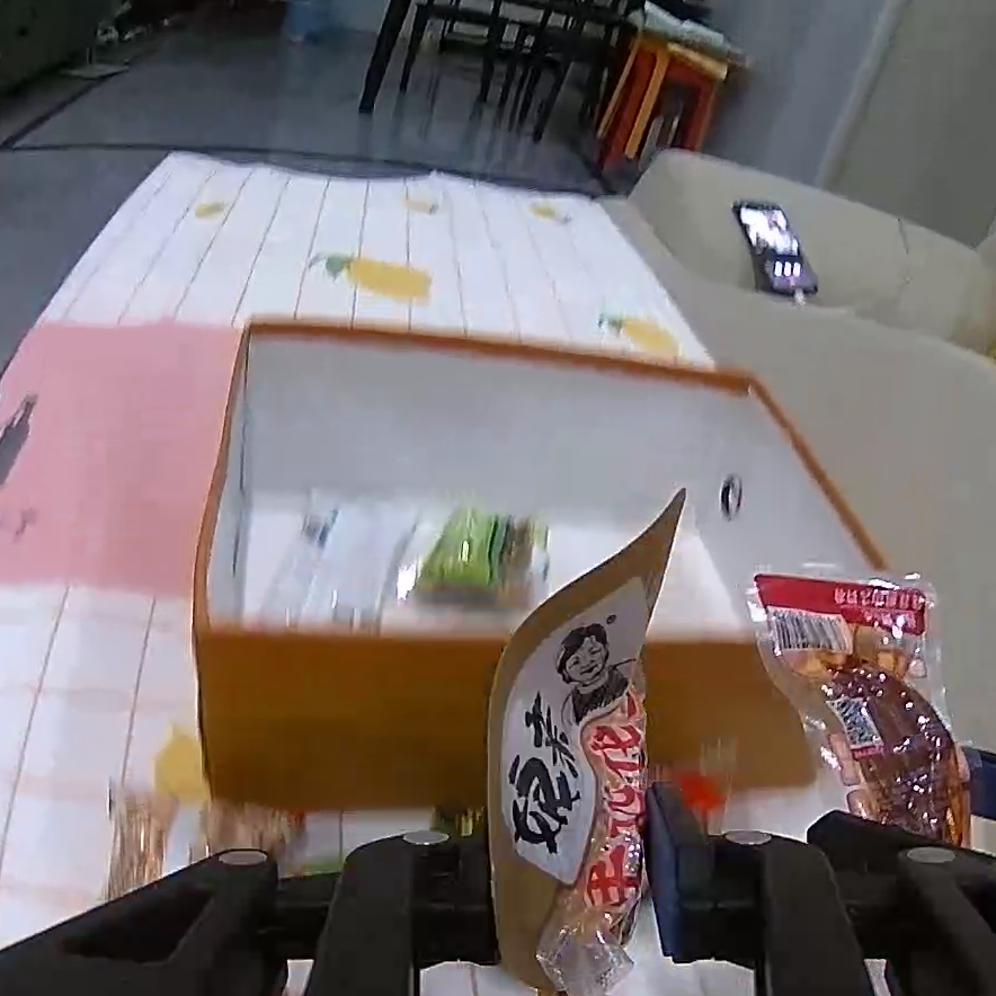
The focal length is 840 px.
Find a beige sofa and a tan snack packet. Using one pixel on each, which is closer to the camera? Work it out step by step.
Beige sofa: pixel (987, 483), depth ≈ 74.4 cm
Tan snack packet: pixel (581, 743), depth ≈ 13.8 cm
Comparison: 13.8 < 74.4
Answer: tan snack packet
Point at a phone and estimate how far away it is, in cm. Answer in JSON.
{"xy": [775, 247], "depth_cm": 99.5}
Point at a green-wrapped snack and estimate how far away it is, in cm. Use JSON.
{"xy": [474, 557], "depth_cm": 41.1}
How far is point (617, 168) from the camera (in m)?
2.640
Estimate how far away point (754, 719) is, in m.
0.347
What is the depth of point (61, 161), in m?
1.751
